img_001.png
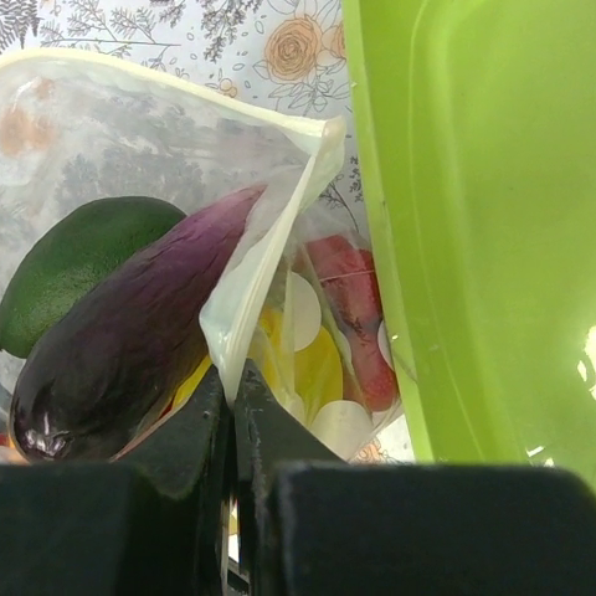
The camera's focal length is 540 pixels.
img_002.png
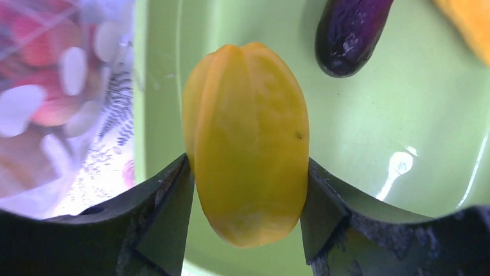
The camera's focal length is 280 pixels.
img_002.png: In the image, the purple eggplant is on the right.
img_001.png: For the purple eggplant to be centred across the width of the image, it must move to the right.
